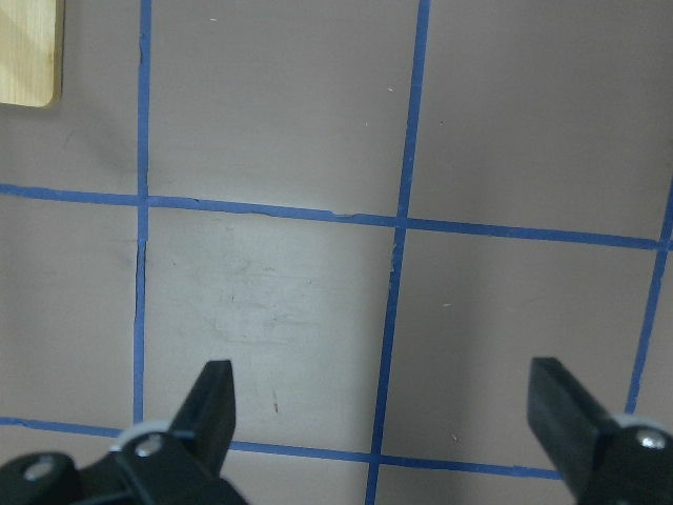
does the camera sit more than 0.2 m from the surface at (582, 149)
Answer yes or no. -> yes
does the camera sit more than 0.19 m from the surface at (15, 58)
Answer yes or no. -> yes
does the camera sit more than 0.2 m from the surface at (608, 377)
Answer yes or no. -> yes
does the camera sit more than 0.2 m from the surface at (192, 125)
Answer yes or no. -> yes
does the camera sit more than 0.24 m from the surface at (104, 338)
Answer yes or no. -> yes
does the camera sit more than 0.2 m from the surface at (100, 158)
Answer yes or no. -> yes
